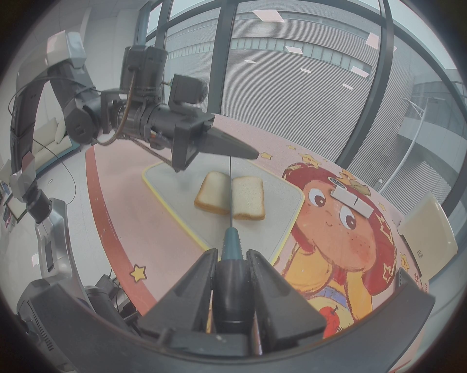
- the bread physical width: 5cm
